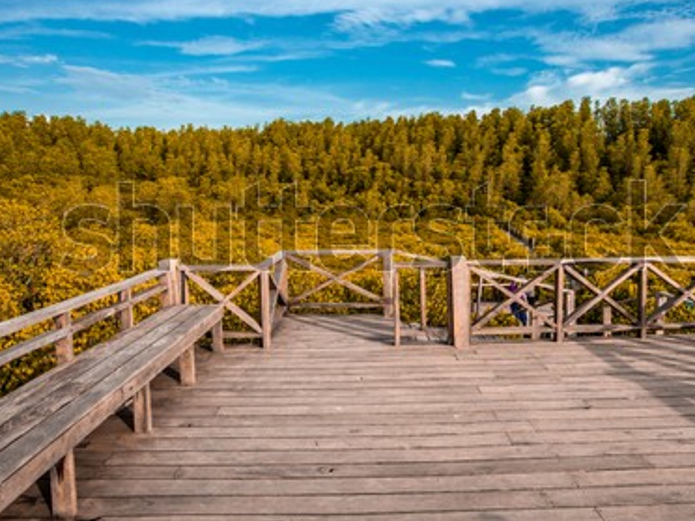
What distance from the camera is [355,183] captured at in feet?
207

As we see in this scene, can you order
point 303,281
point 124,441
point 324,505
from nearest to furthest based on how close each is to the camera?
point 324,505 → point 124,441 → point 303,281

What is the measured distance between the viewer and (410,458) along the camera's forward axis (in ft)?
11.1

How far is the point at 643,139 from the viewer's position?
54.9 meters

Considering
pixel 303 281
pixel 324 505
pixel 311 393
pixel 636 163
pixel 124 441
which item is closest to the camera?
pixel 324 505

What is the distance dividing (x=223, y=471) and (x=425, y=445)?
4.27ft

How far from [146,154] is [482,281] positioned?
206 ft

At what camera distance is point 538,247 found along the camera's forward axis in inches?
1777

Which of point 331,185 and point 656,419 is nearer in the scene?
point 656,419

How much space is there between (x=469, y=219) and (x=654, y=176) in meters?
20.0

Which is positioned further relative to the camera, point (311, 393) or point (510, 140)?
point (510, 140)

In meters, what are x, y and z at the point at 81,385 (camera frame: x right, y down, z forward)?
(-1.59, 0.75, 3.28)

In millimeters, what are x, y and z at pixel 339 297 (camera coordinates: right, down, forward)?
(-212, 1089, 15626)

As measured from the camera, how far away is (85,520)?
110 inches

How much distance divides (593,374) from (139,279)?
4.29m

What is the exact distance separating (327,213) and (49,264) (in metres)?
39.5

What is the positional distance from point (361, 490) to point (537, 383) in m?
2.33

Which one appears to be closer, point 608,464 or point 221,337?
point 608,464

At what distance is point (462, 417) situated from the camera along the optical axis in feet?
13.1

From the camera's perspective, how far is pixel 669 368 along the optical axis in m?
4.93

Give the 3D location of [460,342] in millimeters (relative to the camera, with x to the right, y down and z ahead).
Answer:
(1281, 919, 5902)

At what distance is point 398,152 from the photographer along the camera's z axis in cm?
6455

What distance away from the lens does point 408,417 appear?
4051 mm
